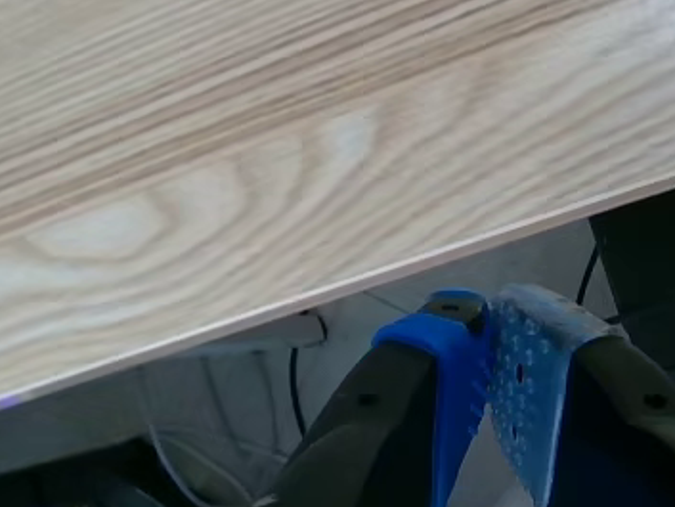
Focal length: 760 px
(1) I want the depth gap: how far behind the spot at <551, 337> is the spot at <52, 454>? Round it.
Solution: 103 cm
(2) Could you tell me how far apart the spot at <408, 132> and the spot at <551, 337> really are? Round it.
Solution: 7 cm
(3) Compute the depth of the spot at <486, 496> in camera coordinates. Round it.
Solution: 90 cm
